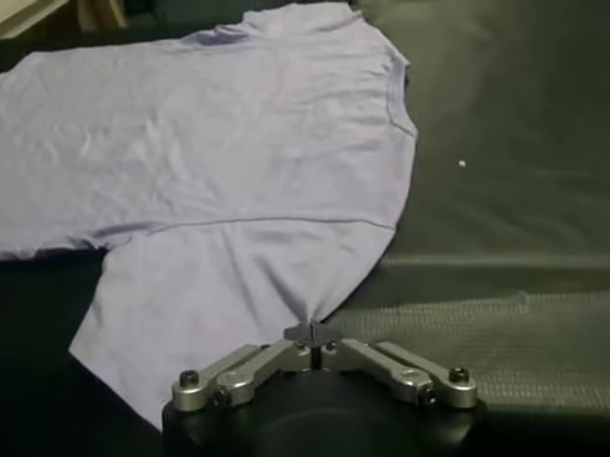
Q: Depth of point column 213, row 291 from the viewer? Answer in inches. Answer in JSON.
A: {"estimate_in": 10.7}
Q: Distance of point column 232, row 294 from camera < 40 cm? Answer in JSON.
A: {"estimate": true}
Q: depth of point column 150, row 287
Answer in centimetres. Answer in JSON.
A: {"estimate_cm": 27.6}
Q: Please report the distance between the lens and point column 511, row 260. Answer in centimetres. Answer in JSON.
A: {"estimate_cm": 26.8}
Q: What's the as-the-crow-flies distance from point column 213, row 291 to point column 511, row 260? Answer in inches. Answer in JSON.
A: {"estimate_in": 7.7}
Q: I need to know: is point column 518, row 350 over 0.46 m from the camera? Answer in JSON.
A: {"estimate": false}
